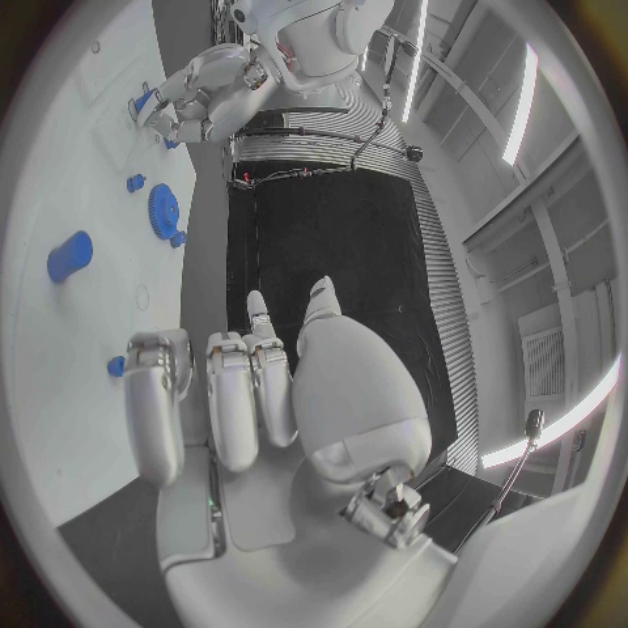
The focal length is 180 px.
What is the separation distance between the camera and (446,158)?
177.0cm

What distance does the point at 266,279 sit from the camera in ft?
2.865

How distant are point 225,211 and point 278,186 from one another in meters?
0.490

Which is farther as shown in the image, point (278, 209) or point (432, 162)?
point (432, 162)

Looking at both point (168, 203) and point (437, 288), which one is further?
point (437, 288)

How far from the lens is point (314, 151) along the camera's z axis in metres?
1.015

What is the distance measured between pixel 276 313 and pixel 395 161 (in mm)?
1584

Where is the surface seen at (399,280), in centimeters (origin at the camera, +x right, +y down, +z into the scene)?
(59.7, -17.4, 105.6)

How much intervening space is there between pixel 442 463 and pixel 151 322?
5.917ft

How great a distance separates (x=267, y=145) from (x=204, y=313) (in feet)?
3.579

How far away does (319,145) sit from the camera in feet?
3.396

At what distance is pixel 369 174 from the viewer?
3.551ft

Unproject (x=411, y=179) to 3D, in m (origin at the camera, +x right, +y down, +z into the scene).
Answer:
(0.986, -1.026, 1.332)

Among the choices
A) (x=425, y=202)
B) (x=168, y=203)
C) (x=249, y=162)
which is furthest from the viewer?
(x=425, y=202)

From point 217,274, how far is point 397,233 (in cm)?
113.8

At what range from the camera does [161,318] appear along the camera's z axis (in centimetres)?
18.3

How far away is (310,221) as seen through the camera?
3.132 feet

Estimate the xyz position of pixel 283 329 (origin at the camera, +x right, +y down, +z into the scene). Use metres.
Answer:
(-0.124, 0.061, 0.864)

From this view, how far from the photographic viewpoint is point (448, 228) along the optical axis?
1.385 m

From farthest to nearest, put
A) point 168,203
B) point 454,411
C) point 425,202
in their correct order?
1. point 425,202
2. point 454,411
3. point 168,203

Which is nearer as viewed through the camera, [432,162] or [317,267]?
[317,267]

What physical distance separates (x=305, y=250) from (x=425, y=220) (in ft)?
3.894

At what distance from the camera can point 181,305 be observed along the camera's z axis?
0.807ft
